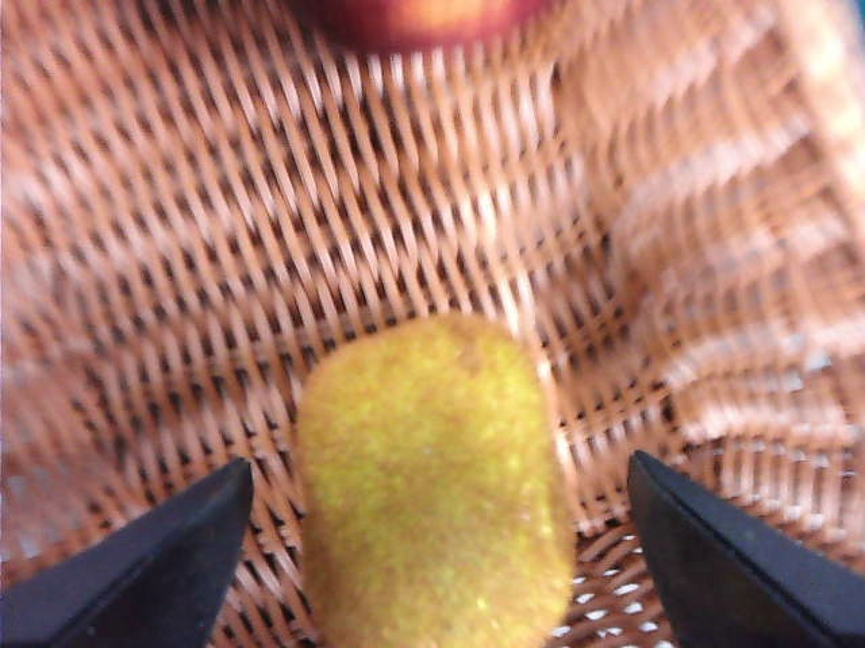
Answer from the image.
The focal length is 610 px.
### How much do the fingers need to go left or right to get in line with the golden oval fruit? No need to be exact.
Left 3 mm.

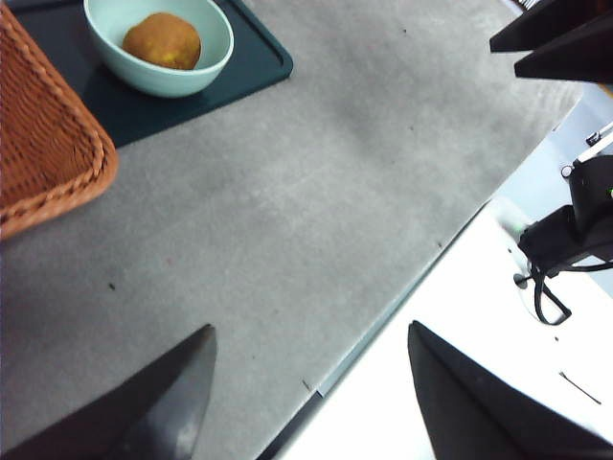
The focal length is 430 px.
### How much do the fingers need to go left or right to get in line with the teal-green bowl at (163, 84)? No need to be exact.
Left 124 mm.

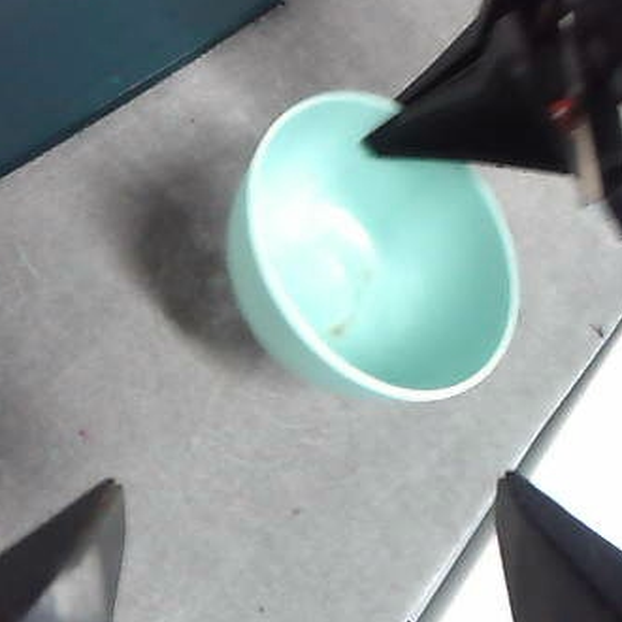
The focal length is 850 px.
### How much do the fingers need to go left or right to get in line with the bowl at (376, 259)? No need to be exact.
Right 27 mm.

